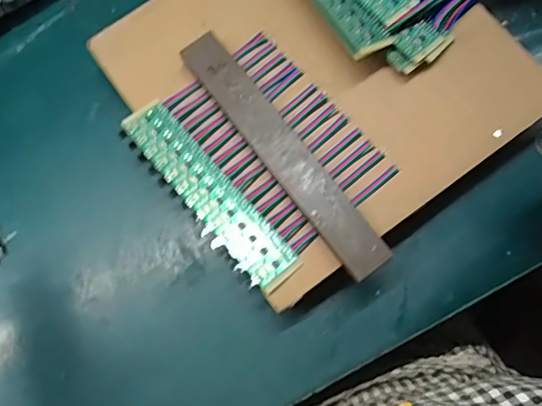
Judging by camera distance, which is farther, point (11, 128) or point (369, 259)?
point (11, 128)

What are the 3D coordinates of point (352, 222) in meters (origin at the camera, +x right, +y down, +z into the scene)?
(0.055, 0.013, 0.355)

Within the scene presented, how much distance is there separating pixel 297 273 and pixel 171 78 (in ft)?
0.584

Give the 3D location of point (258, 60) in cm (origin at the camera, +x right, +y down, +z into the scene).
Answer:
(-0.9, -10.9, 40.7)

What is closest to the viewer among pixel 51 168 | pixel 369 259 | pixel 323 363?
pixel 369 259

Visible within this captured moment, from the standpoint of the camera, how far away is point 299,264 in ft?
1.196

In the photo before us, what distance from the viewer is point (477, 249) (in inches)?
15.86

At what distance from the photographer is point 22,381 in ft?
1.285

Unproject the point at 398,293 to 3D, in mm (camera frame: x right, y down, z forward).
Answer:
(94, 67, 394)

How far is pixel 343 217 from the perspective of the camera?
0.355 metres

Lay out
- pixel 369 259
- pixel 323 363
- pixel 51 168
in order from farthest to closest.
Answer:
pixel 51 168 > pixel 323 363 > pixel 369 259

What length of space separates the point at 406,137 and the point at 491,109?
65mm

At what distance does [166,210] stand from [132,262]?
4.8 centimetres

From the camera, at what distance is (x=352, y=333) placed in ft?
1.278

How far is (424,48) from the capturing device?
380 millimetres

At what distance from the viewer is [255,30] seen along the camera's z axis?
40.8 cm

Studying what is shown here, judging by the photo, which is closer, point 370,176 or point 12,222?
point 370,176

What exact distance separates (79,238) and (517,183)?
0.347 metres

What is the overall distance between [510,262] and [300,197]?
6.68 inches

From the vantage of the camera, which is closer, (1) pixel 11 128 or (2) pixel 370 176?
(2) pixel 370 176

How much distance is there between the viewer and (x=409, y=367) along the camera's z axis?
43.7cm

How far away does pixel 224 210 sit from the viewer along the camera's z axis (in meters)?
0.374
